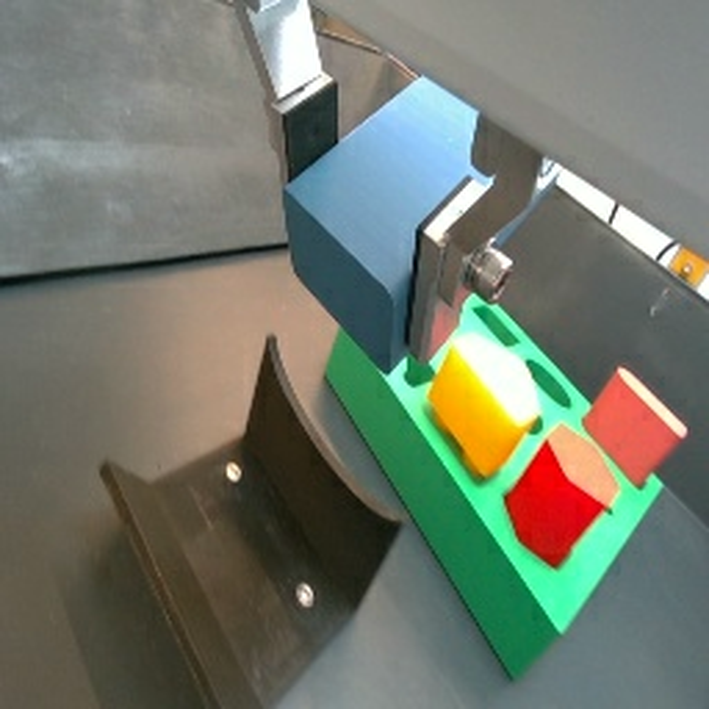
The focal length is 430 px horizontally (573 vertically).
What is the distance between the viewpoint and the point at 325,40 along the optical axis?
58.1 cm

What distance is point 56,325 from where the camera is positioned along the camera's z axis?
12.33 inches

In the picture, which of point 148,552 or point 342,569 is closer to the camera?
point 148,552

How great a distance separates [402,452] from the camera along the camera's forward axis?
0.330m

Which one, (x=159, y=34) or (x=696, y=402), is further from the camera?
(x=696, y=402)

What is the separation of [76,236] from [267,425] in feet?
0.673

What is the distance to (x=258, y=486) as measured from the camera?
287mm

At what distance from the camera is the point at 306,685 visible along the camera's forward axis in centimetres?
23.2

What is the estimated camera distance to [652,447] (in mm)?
363

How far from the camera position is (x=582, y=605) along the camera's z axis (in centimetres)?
34.1

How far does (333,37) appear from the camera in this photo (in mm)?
595

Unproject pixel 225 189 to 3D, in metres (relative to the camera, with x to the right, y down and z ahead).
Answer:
(-0.125, -0.128, 0.447)

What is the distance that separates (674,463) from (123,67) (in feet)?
2.154

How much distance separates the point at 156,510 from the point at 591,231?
1.783ft

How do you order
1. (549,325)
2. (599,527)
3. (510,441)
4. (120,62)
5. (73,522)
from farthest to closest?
(549,325)
(120,62)
(599,527)
(510,441)
(73,522)

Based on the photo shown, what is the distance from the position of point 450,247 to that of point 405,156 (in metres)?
0.042

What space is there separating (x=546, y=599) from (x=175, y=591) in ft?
0.702

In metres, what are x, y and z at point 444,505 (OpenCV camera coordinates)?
(0.069, 0.080, 0.305)

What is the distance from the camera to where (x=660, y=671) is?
329 millimetres

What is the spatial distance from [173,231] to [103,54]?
0.124 metres

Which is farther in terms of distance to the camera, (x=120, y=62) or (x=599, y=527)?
(x=120, y=62)

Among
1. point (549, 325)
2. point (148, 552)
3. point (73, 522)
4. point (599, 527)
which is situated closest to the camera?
point (148, 552)

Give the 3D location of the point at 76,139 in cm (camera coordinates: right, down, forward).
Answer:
(-22.2, -13.2, 35.2)
